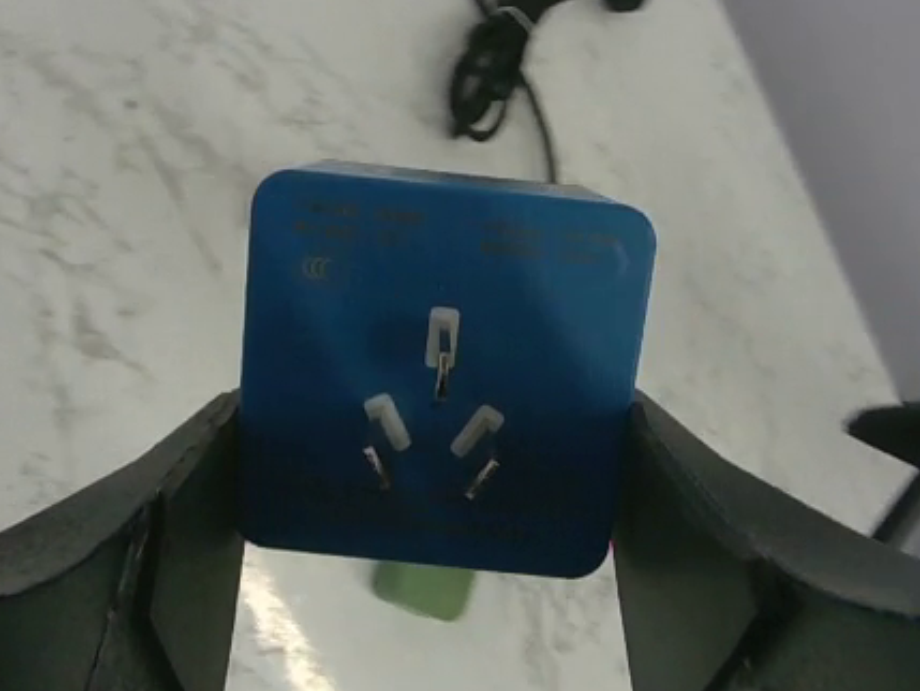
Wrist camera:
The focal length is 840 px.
Prompt: Quick one: is the blue plug under 3 cm wide?
Response: no

